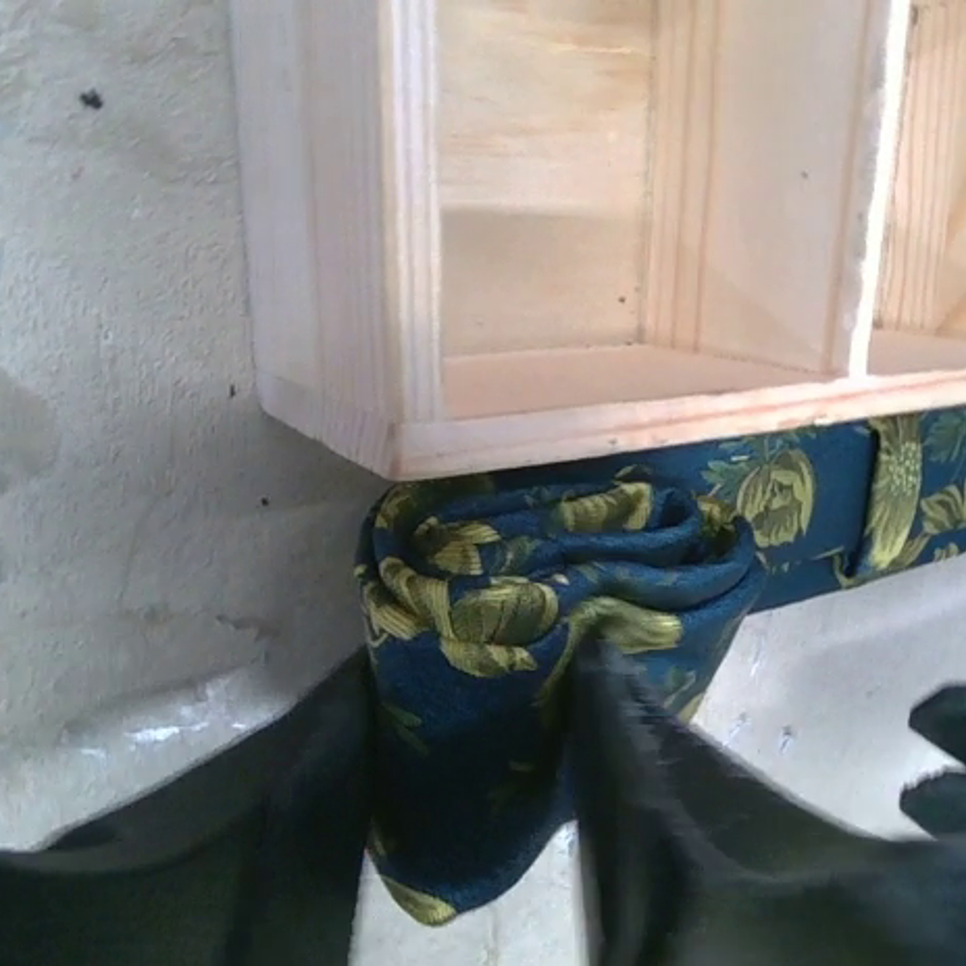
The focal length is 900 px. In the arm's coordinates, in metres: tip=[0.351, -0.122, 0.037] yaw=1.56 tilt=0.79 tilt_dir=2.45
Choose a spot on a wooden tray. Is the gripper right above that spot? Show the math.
Wooden tray: at (642, 223)
Going straight down, the gripper lands at: (489, 659)
Offset right in the image ≈ 0.046 m
Offset up in the image ≈ 0.072 m
Image right, in the arm's axes = (cos(yaw), sin(yaw)) = (cos(1.56), sin(1.56)) = (0.011, 1.000)
Image up, in the arm's axes = (-sin(yaw), cos(yaw)) = (-1.000, 0.011)
Move = offset right · image right + offset up · image up = 0.046 · (0.011, 1.000) + 0.072 · (-1.000, 0.011) = (-0.071, 0.047) m
Goal = tip + move = (0.351, -0.122) + (-0.071, 0.047) = (0.280, -0.075) m
Length of the move = √((-0.071)² + 0.047²) = 0.085 m
Lined up (within 0.02 m)? 0.085 ≥ 0.02, so no
